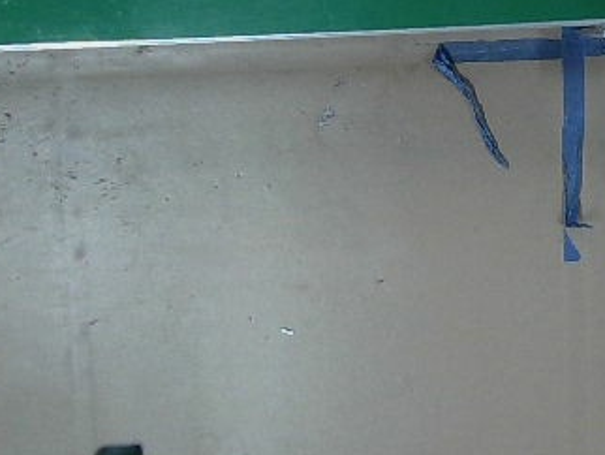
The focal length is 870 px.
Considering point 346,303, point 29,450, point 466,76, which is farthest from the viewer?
point 29,450

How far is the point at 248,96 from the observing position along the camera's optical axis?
42.5cm

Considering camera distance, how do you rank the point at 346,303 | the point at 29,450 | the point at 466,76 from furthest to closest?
the point at 29,450 → the point at 346,303 → the point at 466,76

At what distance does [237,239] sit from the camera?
1.439ft

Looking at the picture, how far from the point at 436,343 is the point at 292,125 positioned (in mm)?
129

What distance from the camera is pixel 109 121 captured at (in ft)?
1.43

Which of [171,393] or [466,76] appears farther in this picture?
[171,393]

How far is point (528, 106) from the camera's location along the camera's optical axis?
40.8 cm

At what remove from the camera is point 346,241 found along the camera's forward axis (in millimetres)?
431

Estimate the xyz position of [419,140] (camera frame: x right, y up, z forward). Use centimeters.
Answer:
(5.7, 4.2, 41.8)

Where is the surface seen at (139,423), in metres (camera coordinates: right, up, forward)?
(-0.083, -0.100, 0.462)

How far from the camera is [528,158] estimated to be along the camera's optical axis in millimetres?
413

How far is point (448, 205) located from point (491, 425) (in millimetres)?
111

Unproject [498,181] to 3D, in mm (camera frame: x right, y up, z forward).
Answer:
(94, 22, 416)

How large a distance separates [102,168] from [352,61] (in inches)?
5.35

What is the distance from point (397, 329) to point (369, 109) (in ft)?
0.36

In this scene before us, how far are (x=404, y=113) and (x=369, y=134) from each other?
0.02 m

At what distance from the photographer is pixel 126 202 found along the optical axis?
442 millimetres

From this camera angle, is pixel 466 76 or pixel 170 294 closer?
pixel 466 76

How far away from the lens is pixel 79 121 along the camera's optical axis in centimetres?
43.8

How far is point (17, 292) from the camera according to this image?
0.46 meters

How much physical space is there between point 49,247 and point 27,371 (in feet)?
0.22

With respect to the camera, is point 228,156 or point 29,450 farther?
point 29,450
